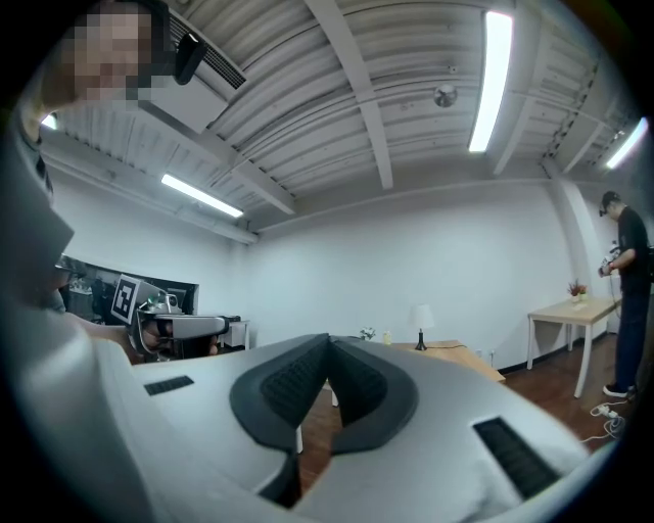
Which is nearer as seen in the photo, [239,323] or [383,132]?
[383,132]

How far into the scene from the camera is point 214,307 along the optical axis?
9.079ft

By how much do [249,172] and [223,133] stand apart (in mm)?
587

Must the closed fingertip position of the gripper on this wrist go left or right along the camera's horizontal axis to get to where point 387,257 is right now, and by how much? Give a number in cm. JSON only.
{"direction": "right", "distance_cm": 79.7}

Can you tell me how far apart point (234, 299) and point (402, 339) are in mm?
3188

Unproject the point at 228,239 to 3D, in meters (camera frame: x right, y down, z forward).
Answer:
(-2.263, -0.391, 3.266)

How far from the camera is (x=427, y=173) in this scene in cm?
167.2

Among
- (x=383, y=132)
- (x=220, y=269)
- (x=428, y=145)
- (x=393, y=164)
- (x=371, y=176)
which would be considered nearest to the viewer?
(x=383, y=132)

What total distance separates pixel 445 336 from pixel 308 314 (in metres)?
1.84

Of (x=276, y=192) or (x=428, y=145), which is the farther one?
(x=276, y=192)

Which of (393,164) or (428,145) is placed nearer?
(428,145)

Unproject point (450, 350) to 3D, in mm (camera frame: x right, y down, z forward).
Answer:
(815, 621, 761)

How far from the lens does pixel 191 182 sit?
198.6 cm

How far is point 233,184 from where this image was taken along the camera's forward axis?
86.79 inches

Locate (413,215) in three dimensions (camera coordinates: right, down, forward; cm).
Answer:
(113.2, -53.4, 181.7)

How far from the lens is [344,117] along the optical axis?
127.5 centimetres

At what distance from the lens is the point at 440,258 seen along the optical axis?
5.193 feet

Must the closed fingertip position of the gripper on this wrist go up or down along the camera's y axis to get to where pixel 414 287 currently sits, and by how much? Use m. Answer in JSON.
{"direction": "down", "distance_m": 0.318}

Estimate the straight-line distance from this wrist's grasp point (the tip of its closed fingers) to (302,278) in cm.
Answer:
236.5

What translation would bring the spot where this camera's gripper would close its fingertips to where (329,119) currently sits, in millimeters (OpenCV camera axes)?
(47, -1467, 1183)

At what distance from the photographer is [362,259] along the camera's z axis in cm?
204.9

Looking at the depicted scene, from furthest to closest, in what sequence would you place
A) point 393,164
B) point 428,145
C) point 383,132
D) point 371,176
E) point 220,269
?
point 220,269 → point 371,176 → point 393,164 → point 428,145 → point 383,132

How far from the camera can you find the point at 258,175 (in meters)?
1.89

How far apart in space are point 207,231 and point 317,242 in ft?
7.99

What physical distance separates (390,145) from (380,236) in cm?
115.5

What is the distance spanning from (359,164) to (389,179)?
1.537 ft

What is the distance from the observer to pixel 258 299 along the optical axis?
2.81 m
